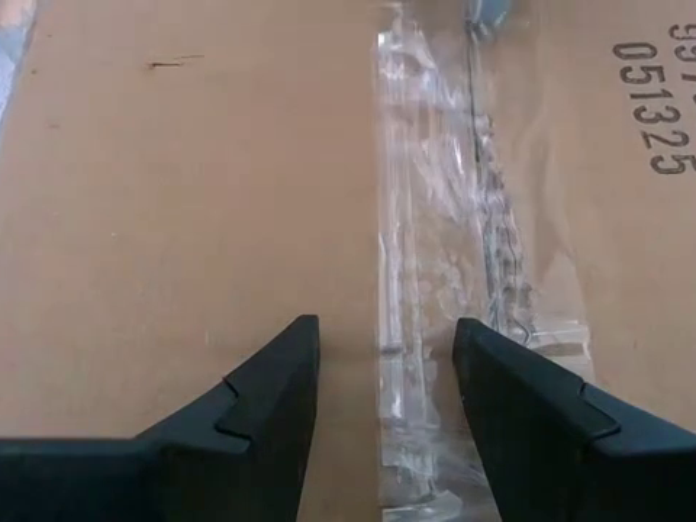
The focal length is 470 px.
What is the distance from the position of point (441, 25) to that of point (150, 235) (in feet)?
0.364

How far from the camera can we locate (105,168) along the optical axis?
138 mm

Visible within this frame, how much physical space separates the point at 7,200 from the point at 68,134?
0.086ft

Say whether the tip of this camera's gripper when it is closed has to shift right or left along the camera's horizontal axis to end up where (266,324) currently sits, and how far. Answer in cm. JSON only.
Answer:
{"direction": "left", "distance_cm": 3.1}

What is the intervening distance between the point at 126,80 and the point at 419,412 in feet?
0.434

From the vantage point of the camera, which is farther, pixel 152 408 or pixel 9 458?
pixel 152 408

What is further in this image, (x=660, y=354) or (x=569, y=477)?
(x=660, y=354)

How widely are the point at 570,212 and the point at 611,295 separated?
0.081 ft

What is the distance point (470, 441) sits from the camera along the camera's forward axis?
10.7 cm

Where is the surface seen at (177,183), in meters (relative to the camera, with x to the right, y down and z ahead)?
(-0.049, -0.022, 0.135)

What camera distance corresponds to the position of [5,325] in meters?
0.121

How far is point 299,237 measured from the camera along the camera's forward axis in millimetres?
127

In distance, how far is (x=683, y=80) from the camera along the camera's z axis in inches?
5.72

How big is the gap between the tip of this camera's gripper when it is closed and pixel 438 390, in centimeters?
1.6

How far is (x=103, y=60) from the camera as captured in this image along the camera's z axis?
0.494ft

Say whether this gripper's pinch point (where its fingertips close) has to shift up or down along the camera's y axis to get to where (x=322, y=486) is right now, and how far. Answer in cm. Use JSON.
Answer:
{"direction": "down", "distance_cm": 2.9}

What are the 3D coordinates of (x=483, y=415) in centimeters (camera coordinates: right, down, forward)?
(2.6, 3.0, 9.0)

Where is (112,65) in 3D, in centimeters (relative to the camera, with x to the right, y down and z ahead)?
(-7.6, -6.3, 15.0)

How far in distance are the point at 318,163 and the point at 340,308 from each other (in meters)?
0.043

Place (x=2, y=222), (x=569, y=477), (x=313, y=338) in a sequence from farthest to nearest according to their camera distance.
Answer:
(x=2, y=222) → (x=313, y=338) → (x=569, y=477)

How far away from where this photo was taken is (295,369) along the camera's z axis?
0.079m

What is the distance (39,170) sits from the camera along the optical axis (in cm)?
13.8

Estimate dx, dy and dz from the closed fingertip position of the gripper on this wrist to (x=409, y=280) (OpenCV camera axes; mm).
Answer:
(6, -15, 12)

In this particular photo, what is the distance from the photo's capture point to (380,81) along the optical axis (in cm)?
14.3

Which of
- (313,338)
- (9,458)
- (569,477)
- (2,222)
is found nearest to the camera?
(9,458)

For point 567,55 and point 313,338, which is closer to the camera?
point 313,338
